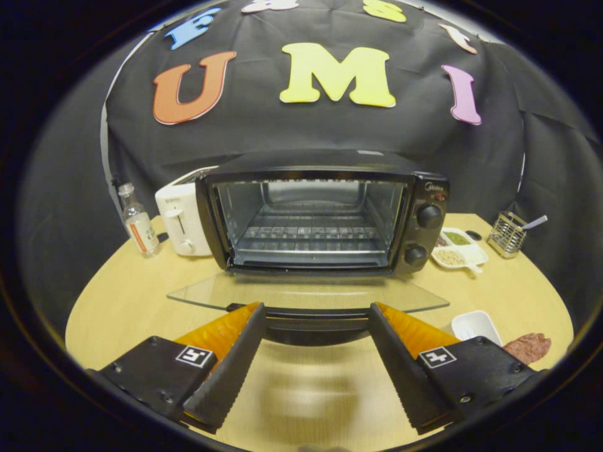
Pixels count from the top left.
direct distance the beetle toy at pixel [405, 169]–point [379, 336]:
no beetle toy in view
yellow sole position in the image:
not in the image
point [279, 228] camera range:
39.0 cm
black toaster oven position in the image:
[321, 213]
